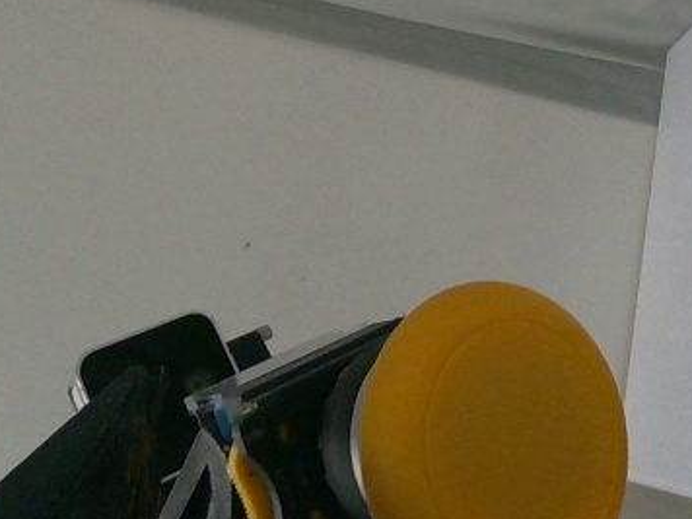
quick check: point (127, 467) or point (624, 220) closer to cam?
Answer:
point (127, 467)
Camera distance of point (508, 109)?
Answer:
~33.6 inches
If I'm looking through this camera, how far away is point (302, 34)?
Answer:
~33.6 inches
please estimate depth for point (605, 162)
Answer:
~33.5 inches
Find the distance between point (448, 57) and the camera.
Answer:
~33.7 inches
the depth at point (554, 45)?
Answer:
~33.9 inches
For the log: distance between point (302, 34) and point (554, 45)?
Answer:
~11.4 inches
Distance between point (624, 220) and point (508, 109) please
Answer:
~7.0 inches
